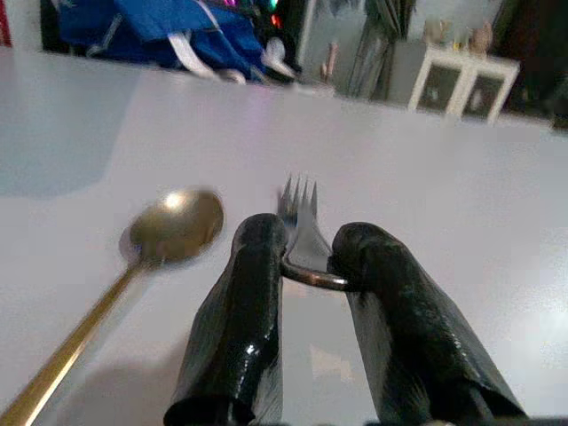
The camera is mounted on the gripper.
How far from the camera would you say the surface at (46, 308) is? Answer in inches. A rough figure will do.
The camera is 5 in from the surface at (46, 308).
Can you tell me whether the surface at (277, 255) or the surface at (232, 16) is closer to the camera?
That would be the surface at (277, 255).
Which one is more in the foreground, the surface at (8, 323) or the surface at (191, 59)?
Pretty sure it's the surface at (8, 323).
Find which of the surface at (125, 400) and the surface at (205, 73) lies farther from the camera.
The surface at (205, 73) is more distant.
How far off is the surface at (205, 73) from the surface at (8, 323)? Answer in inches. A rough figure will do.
That's roughly 24 in.
